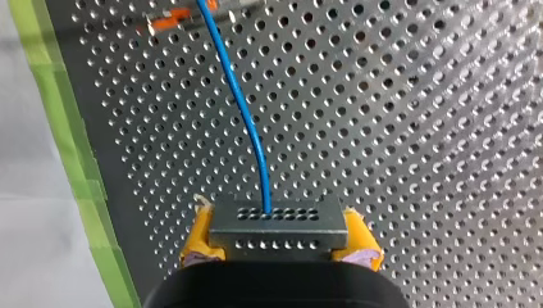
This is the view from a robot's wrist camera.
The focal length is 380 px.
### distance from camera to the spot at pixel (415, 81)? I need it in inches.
12.7in

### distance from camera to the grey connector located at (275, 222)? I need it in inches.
4.5in

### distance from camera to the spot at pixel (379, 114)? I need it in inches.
13.3in

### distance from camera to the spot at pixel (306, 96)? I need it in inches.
13.5in

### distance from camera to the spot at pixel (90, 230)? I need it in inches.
18.4in

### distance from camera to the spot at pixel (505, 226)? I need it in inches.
14.2in

